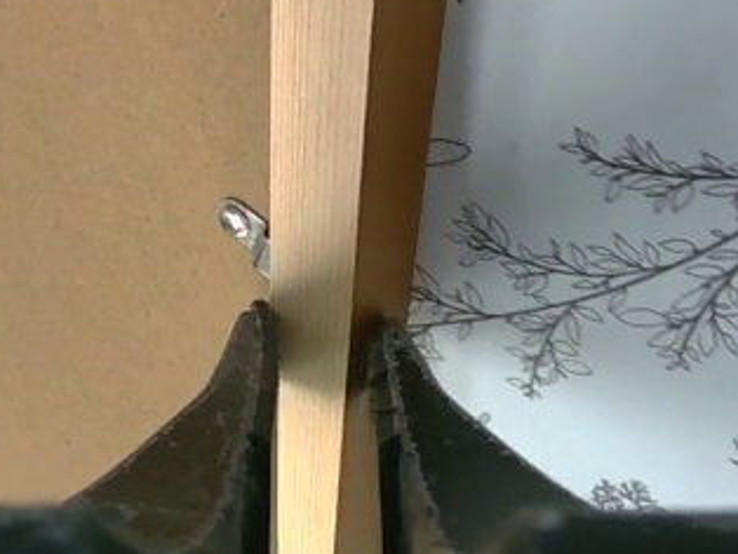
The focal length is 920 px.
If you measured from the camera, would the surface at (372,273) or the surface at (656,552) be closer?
the surface at (656,552)
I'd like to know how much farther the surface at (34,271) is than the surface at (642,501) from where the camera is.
48 millimetres
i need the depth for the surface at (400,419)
102 millimetres
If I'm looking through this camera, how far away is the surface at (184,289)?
176 millimetres
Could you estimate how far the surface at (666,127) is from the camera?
118 millimetres
